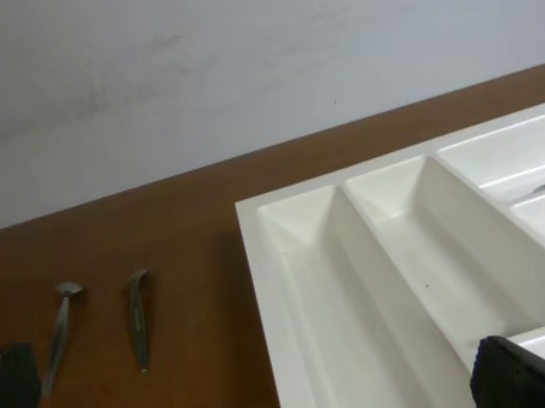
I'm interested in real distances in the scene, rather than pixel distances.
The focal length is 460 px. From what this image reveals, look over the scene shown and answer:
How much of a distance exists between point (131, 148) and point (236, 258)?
0.26 m

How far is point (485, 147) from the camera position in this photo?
1.342 feet

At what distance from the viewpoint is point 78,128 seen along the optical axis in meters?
0.58

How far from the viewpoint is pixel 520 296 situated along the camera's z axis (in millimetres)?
300

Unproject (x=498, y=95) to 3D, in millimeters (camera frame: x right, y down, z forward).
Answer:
(279, -133, 574)

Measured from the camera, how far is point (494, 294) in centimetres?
31.5

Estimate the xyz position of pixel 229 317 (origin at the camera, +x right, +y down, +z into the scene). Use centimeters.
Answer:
(-3.4, 8.9, 36.1)

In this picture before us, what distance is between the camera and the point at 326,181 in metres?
0.40

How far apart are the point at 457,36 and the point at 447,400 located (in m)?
0.49

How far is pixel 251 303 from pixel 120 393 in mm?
115

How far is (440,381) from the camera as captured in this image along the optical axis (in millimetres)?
261

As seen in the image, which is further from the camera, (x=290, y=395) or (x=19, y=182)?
(x=19, y=182)

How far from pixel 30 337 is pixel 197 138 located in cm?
31.1

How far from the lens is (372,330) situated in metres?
0.31

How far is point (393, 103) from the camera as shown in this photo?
2.037 feet

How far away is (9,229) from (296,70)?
17.53 inches

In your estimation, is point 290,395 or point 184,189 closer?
point 290,395

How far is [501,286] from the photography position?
1.043 ft

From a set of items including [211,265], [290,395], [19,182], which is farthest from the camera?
[19,182]

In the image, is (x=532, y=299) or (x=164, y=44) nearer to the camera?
(x=532, y=299)

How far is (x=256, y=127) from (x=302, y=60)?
0.10 metres

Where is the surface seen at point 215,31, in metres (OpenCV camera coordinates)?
(-0.068, -0.206, 0.549)

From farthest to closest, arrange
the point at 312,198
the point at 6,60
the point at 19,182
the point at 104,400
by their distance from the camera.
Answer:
the point at 19,182, the point at 6,60, the point at 312,198, the point at 104,400
